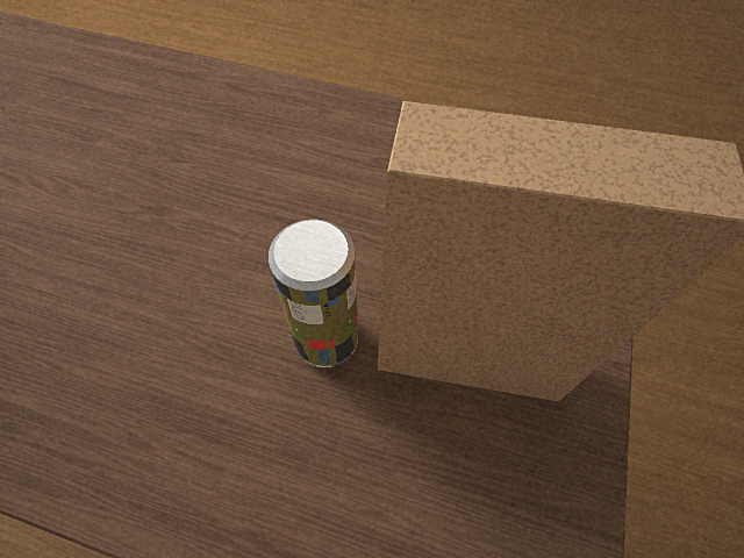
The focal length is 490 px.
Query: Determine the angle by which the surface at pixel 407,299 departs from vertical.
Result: 0°
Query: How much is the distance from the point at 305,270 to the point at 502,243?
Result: 118 mm
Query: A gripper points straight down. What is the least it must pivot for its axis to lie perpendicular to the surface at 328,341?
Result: 90°
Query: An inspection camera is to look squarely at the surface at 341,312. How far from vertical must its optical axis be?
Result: 90°
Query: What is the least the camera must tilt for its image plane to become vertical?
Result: 59°
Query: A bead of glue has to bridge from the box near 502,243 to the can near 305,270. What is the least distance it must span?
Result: 20 mm
